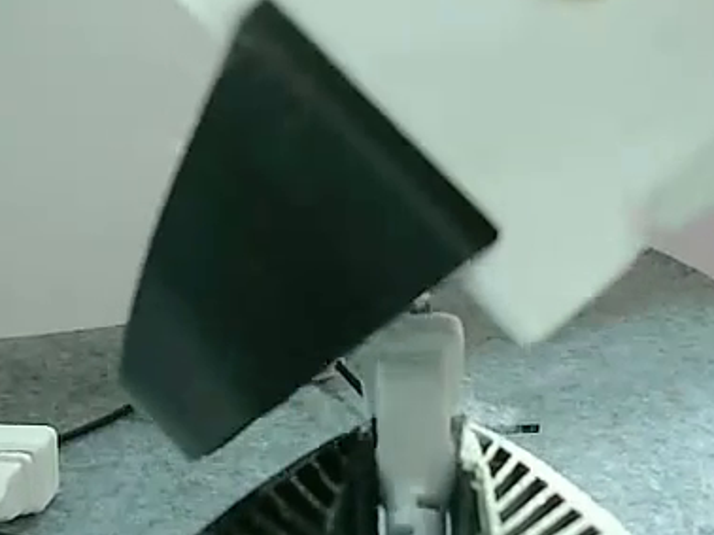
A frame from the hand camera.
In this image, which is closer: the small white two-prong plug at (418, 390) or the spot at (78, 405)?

the small white two-prong plug at (418, 390)

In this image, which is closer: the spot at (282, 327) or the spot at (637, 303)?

the spot at (282, 327)

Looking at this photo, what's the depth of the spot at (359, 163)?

8 cm

